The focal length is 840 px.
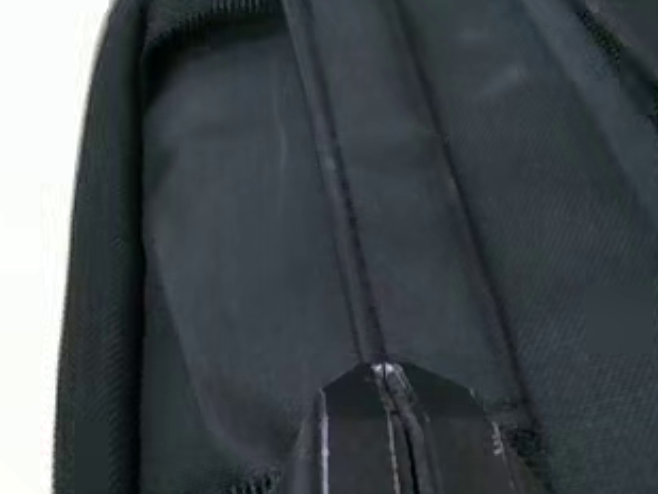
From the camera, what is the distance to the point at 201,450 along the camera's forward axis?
0.365 feet

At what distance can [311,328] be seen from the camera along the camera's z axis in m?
0.12

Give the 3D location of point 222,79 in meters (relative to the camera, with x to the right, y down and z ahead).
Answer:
(-0.022, -0.034, 0.174)

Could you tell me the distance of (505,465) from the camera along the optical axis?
7.1cm

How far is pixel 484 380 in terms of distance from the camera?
105 mm

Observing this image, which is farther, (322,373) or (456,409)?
(322,373)

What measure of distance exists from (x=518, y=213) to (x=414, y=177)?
0.69 inches

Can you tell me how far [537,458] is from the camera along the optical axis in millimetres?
99

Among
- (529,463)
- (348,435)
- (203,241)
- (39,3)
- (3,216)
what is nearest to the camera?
(348,435)

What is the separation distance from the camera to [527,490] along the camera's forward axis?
0.07m

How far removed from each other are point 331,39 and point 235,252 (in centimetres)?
5.4

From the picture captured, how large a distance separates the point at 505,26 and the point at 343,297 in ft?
0.24

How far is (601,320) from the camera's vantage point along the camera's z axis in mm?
110

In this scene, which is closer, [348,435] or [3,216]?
[348,435]

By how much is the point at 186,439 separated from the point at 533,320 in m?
0.05

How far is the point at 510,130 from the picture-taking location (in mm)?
139

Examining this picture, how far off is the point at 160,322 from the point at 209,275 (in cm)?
1.1

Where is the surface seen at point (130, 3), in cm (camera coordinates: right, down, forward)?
(-4.8, -5.8, 20.5)

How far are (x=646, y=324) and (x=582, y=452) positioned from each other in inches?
0.78

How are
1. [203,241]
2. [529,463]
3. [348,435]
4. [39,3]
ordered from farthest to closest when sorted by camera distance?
[39,3]
[203,241]
[529,463]
[348,435]

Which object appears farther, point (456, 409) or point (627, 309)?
point (627, 309)

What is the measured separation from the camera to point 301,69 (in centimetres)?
16.1

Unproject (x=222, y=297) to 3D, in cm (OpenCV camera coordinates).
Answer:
(-1.6, 0.8, 12.9)
